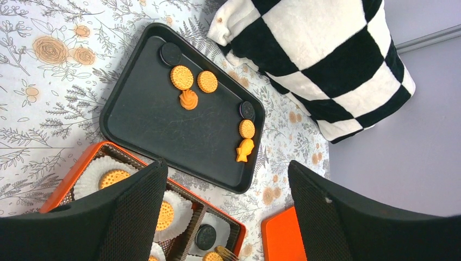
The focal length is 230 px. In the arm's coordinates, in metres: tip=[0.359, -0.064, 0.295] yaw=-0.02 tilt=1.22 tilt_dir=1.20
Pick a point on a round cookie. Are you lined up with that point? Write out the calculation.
Round cookie: pixel (116, 175)
Spot straight below the gripper: (104, 172)
Offset right in the image ≈ 0.015 m
Offset up in the image ≈ -0.004 m
Image right, in the arm's axes = (cos(yaw), sin(yaw)) = (cos(-0.02), sin(-0.02)) = (1.000, -0.020)
Image up, in the arm's axes = (-sin(yaw), cos(yaw)) = (0.020, 1.000)
Move = offset right * image right + offset up * image up = 0.015 * (1.000, -0.020) + (-0.004) * (0.020, 1.000) = (0.015, -0.004) m
New position = tip + move = (0.359, -0.064) + (0.015, -0.004) = (0.374, -0.068) m
Distance to move = sqrt(0.015^2 + (-0.004)^2) = 0.016 m
Lined up (within 0.02 m)? 0.016 < 0.02, so yes
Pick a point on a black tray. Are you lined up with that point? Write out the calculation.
Black tray: pixel (192, 137)
Spot straight below the gripper: (104, 172)
Offset right in the image ≈ 0.161 m
Offset up in the image ≈ 0.076 m
Image right, in the arm's axes = (cos(yaw), sin(yaw)) = (cos(-0.02), sin(-0.02)) = (1.000, -0.020)
Image up, in the arm's axes = (-sin(yaw), cos(yaw)) = (0.020, 1.000)
Move = offset right * image right + offset up * image up = 0.161 * (1.000, -0.020) + 0.076 * (0.020, 1.000) = (0.163, 0.073) m
New position = tip + move = (0.359, -0.064) + (0.163, 0.073) = (0.522, 0.009) m
Distance to move = sqrt(0.163^2 + 0.073^2) = 0.179 m
Lined up (within 0.02 m)? 0.179 >= 0.02, so no
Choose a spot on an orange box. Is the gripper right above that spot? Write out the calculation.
Orange box: pixel (104, 149)
Spot straight below the gripper: (104, 172)
Offset right in the image ≈ -0.006 m
Offset up in the image ≈ 0.034 m
Image right, in the arm's axes = (cos(yaw), sin(yaw)) = (cos(-0.02), sin(-0.02)) = (1.000, -0.020)
Image up, in the arm's axes = (-sin(yaw), cos(yaw)) = (0.020, 1.000)
Move = offset right * image right + offset up * image up = -0.006 * (1.000, -0.020) + 0.034 * (0.020, 1.000) = (-0.005, 0.034) m
New position = tip + move = (0.359, -0.064) + (-0.005, 0.034) = (0.354, -0.030) m
Distance to move = sqrt((-0.005)^2 + 0.034^2) = 0.034 m
Lined up (within 0.02 m)? 0.034 >= 0.02, so no
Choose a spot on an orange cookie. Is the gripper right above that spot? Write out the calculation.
Orange cookie: pixel (181, 76)
Spot straight below the gripper: (104, 172)
Offset right in the image ≈ 0.119 m
Offset up in the image ≈ 0.190 m
Image right, in the arm's axes = (cos(yaw), sin(yaw)) = (cos(-0.02), sin(-0.02)) = (1.000, -0.020)
Image up, in the arm's axes = (-sin(yaw), cos(yaw)) = (0.020, 1.000)
Move = offset right * image right + offset up * image up = 0.119 * (1.000, -0.020) + 0.190 * (0.020, 1.000) = (0.123, 0.188) m
New position = tip + move = (0.359, -0.064) + (0.123, 0.188) = (0.482, 0.124) m
Distance to move = sqrt(0.123^2 + 0.188^2) = 0.225 m
Lined up (within 0.02 m)? 0.225 >= 0.02, so no
